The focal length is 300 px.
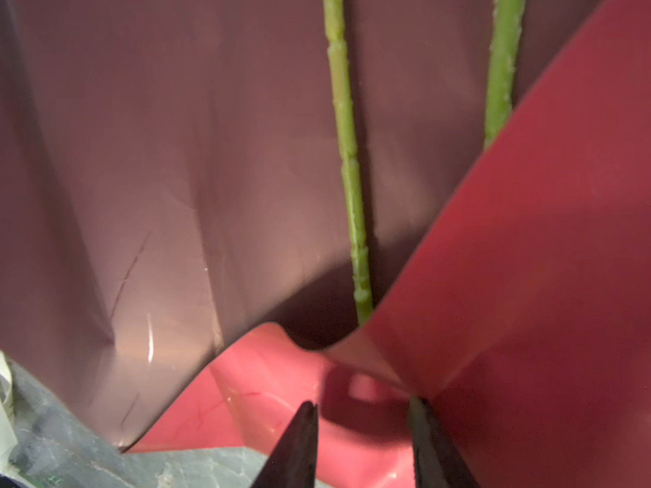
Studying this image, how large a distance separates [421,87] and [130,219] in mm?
122

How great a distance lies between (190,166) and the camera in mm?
113

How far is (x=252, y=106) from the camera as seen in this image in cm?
9.6

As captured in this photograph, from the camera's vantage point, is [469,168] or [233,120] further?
[233,120]

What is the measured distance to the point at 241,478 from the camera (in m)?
0.14

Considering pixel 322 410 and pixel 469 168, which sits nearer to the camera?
pixel 469 168

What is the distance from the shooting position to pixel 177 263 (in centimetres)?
12.9

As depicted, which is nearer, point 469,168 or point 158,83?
point 469,168

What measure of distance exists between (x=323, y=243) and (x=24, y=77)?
0.15 meters

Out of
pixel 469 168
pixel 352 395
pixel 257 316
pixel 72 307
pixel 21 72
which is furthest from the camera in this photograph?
pixel 72 307

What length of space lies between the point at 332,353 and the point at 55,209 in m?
0.14

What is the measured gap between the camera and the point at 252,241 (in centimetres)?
10.9

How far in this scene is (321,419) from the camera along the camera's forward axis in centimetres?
10.3

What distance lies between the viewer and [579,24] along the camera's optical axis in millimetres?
56

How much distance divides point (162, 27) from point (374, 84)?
0.07m

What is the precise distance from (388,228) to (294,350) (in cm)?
5.1

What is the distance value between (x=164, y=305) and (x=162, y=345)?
0.068ft

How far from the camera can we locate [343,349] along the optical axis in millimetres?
94

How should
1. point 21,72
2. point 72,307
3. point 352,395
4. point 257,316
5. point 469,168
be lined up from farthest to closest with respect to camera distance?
point 72,307
point 21,72
point 257,316
point 352,395
point 469,168

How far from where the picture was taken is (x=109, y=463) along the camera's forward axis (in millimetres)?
198

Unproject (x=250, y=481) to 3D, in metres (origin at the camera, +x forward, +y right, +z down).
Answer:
(0.142, -0.033, 0.100)

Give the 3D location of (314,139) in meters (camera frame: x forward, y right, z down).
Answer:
(0.090, -0.002, -0.028)

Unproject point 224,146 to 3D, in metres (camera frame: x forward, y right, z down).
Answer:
(0.104, -0.032, -0.030)
